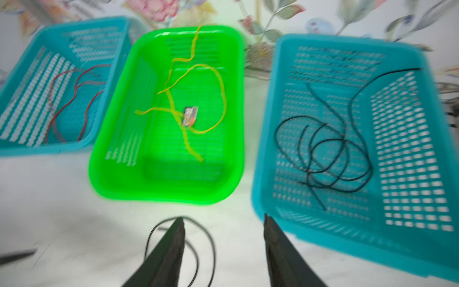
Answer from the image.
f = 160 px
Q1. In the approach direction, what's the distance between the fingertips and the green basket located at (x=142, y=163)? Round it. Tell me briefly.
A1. About 23 centimeters, forward only.

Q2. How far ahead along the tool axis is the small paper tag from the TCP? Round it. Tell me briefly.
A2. Roughly 32 centimeters.

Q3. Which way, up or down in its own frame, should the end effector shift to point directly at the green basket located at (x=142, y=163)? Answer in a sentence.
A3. You'd move down.

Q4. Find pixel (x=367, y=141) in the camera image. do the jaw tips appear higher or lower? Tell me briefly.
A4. In the camera image, the jaw tips appear lower than pixel (x=367, y=141).

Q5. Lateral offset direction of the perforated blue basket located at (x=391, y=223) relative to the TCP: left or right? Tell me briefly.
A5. Confirmed: right.

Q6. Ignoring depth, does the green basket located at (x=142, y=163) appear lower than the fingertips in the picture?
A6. No.

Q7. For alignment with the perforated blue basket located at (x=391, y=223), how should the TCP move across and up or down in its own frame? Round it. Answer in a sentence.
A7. Move 28 centimeters right and 15 centimeters down.

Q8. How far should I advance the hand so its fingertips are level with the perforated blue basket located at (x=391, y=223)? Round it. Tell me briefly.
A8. 12 centimeters from the fingertips.

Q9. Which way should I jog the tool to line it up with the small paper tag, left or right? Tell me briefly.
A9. Hmm, left.

